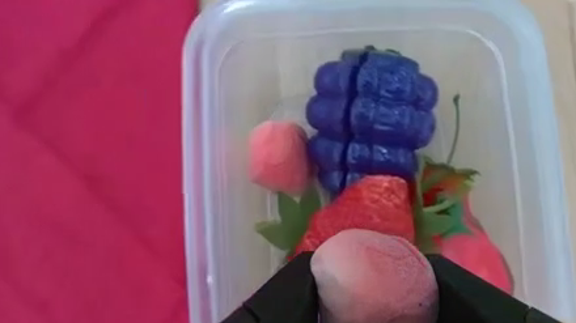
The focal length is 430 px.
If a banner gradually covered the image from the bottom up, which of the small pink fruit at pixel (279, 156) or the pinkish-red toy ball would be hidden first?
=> The pinkish-red toy ball.
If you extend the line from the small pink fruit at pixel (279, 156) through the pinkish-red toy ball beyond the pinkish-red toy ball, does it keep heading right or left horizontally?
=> Right.
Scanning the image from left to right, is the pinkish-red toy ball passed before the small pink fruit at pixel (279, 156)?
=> No.
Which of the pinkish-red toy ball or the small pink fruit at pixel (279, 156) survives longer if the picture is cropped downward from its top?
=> The pinkish-red toy ball.
